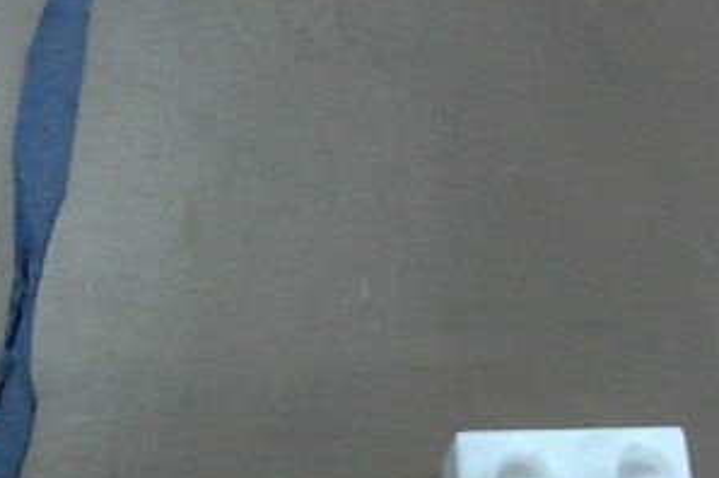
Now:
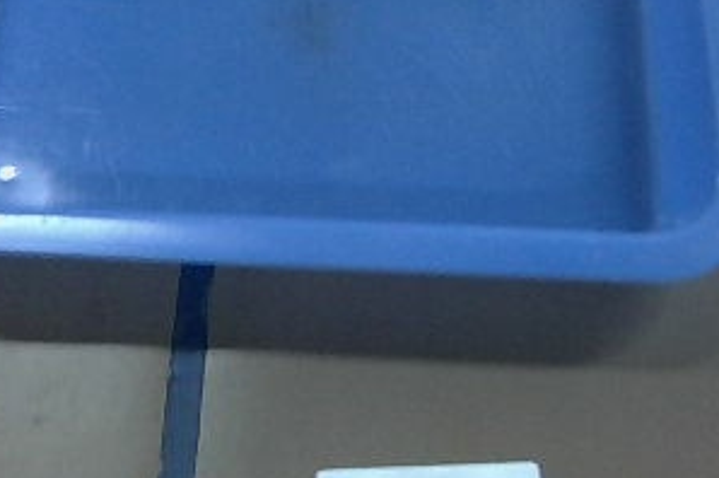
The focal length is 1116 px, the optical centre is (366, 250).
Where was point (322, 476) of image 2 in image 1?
moved
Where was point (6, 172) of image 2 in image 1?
out of view
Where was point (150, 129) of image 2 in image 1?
out of view
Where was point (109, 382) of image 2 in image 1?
out of view
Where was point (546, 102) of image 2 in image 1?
out of view
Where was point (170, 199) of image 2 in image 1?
out of view
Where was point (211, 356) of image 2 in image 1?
out of view
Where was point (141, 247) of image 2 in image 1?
out of view
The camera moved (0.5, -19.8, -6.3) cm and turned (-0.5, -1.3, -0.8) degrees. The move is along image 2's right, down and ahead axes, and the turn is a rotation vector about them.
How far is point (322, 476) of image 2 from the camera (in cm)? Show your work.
In image 1: it moved, so can't triangulate
Depth ≈ 15.2 cm
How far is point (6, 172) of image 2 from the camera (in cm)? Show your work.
In image 1: out of view, so can't triangulate
Depth ≈ 34.7 cm
